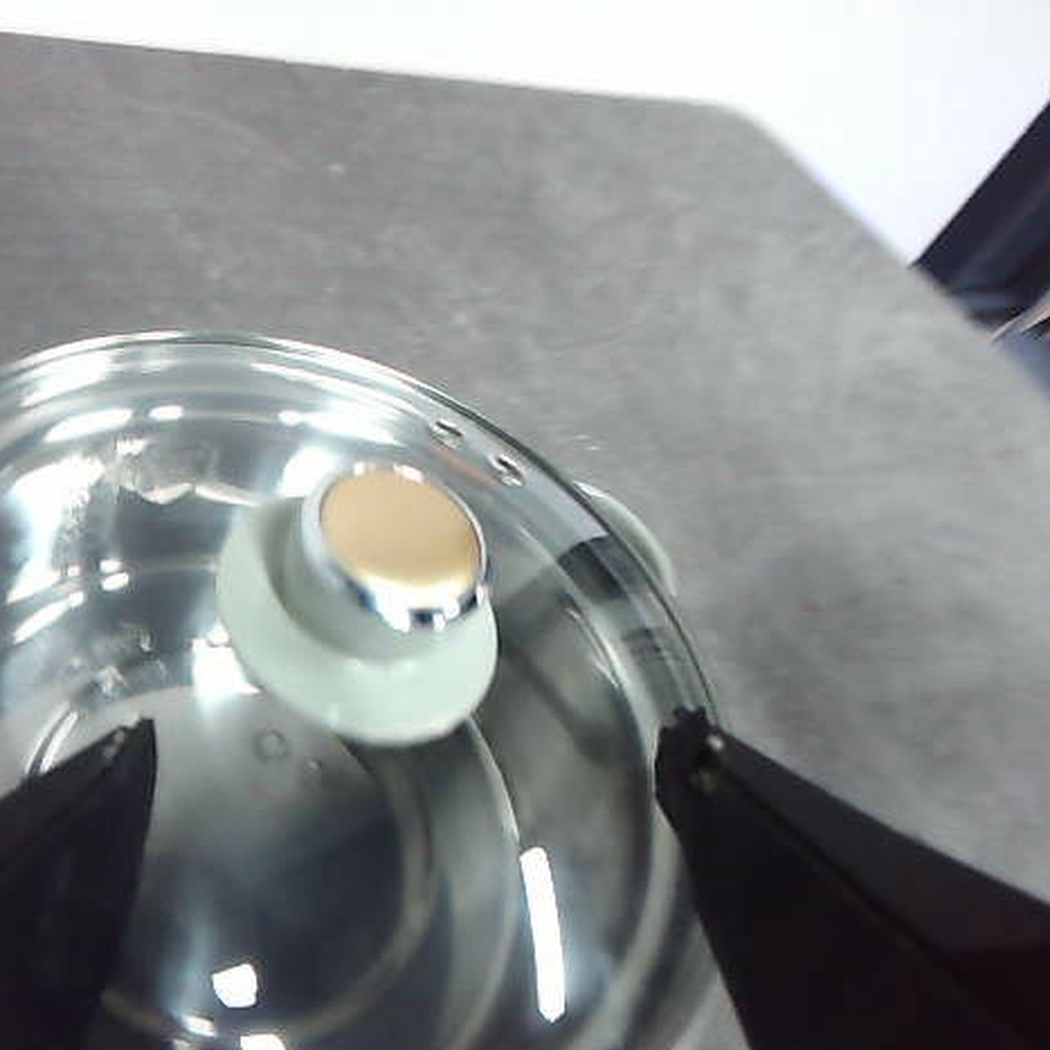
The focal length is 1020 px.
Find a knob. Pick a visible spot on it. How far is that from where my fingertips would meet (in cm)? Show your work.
Where the fingertips would meet: at (409, 747), depth: about 13.3 cm
Knob: at (374, 590), depth: about 21.8 cm
Ahead = object depth - fingertip depth = 21.8 - 13.3 = 8.5 cm
Right of the fingertips: about -0.8 cm
Down from the fingertips: about -1.6 cm
Total distance = sqrt(ahead^2 + right^2 + down^2) = sqrt(8.5^2 + (-0.8)^2 + (-1.6)^2) = 8.7 cm
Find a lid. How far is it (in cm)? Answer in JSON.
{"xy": [82, 585], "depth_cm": 31.9}
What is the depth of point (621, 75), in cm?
91.7
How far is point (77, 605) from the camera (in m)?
0.321
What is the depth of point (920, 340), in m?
0.852
